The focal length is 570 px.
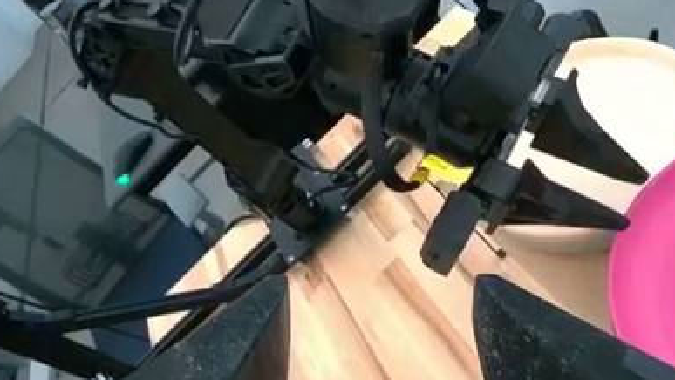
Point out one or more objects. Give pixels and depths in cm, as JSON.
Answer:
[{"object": "cream plate", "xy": [639, 93], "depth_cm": 46.0}]

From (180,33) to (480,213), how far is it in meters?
0.246

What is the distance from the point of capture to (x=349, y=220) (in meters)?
0.826

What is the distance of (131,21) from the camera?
0.463m

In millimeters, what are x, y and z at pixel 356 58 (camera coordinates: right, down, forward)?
(11, -75, 325)

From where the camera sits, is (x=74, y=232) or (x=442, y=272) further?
(x=74, y=232)

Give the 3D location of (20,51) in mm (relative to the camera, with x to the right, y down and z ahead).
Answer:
(-2792, -1220, 4939)

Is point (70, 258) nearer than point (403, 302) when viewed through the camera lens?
No

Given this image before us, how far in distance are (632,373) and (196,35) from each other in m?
0.408

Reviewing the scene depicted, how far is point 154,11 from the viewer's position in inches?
17.72

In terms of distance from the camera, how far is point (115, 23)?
467 mm

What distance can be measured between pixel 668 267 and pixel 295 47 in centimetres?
26.6

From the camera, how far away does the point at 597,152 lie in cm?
35.8

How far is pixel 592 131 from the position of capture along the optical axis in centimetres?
35.5

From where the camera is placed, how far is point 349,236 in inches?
31.77

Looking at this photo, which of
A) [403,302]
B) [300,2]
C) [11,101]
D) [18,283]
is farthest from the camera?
[11,101]

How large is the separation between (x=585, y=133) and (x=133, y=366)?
739 millimetres

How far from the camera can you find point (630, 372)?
67mm
